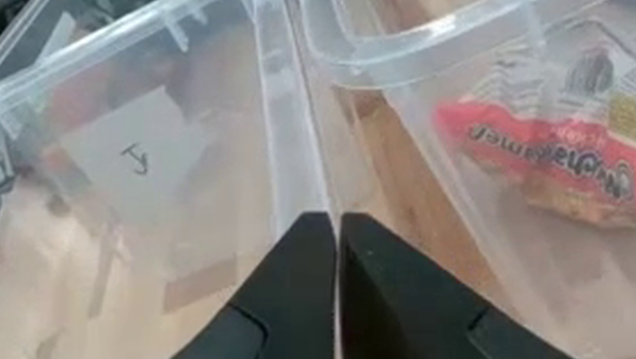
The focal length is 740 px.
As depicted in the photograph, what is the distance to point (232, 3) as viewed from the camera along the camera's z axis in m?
0.300

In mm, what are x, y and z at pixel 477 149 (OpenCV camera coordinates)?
(41, -8, 192)

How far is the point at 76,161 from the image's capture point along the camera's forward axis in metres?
0.331

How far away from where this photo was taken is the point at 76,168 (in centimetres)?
33.4

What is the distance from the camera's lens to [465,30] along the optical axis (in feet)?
0.568

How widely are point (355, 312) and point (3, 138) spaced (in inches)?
10.99

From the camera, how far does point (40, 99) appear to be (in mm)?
315

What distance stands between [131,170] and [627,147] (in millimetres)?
220

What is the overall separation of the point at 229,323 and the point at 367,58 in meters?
0.118

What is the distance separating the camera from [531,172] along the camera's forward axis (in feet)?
0.643

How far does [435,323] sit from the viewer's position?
72 millimetres

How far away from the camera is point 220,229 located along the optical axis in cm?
35.4

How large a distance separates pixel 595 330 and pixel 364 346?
16.7 cm

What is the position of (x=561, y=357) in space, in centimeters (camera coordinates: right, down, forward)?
(2.1, 1.5, 6.6)

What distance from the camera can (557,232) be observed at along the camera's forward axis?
0.686ft

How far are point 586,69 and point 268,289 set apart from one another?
13.1 centimetres

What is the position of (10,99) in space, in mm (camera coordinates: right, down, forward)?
(-137, -36, 313)
